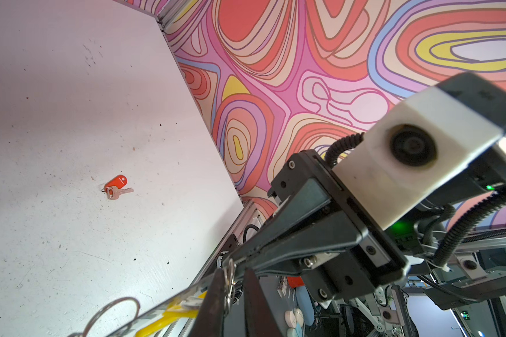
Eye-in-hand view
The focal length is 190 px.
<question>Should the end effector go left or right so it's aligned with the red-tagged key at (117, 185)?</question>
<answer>Left!</answer>
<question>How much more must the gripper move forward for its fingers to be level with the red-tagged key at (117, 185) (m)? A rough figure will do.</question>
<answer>0.28 m in the pointing direction.</answer>
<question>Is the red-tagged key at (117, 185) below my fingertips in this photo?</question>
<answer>No.</answer>
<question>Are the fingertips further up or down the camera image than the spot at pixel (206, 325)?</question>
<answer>The fingertips are further up in the camera image.</answer>
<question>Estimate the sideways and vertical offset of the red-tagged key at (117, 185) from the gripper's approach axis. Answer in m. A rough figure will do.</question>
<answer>It's 0.23 m to the left and 0.11 m down in the gripper's frame.</answer>
